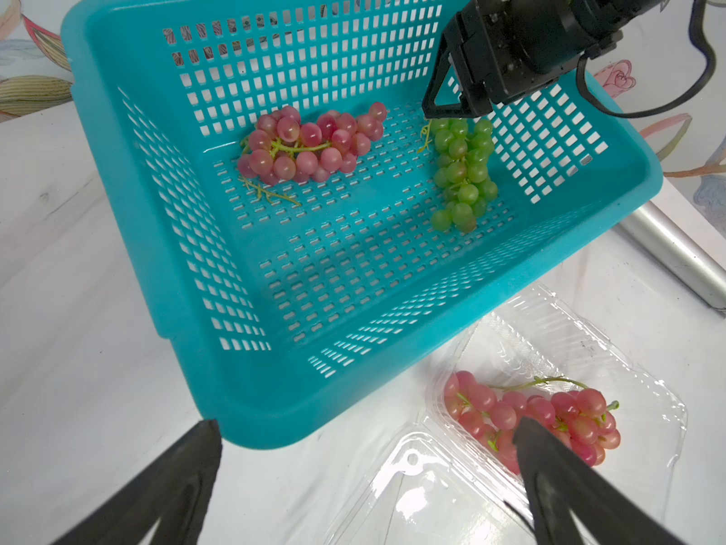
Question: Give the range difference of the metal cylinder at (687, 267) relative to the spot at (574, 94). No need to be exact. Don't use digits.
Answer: six centimetres

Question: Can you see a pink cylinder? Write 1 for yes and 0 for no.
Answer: 0

